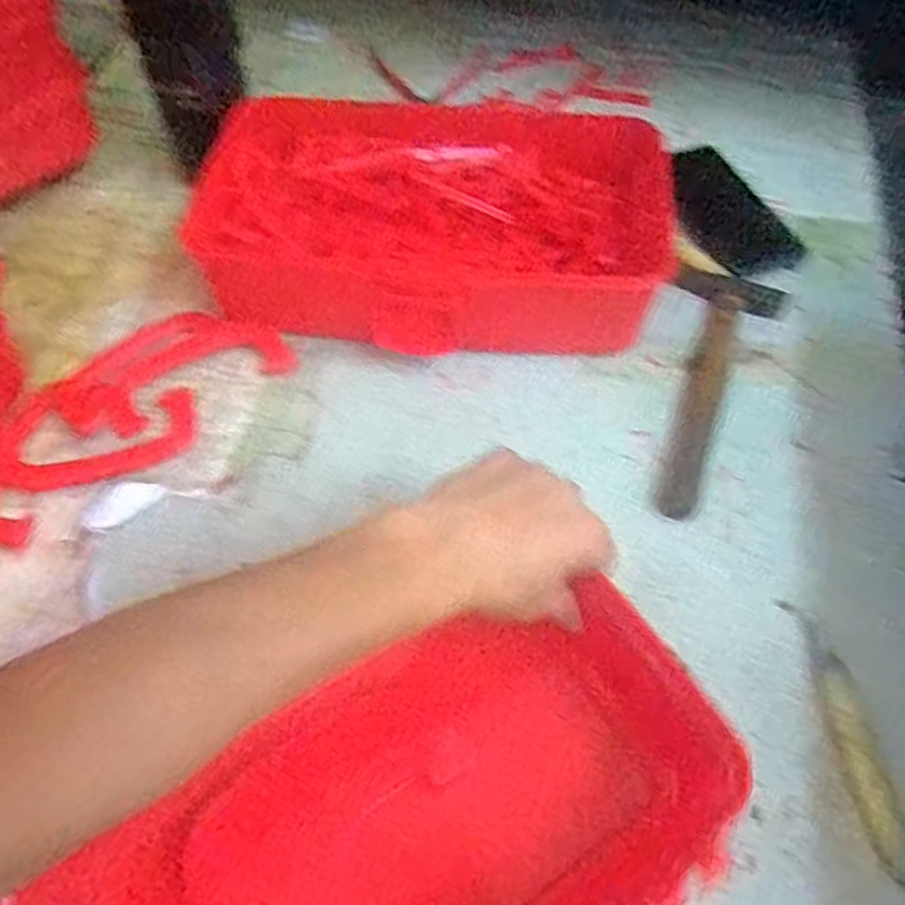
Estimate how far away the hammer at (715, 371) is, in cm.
53.6
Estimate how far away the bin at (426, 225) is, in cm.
58.8
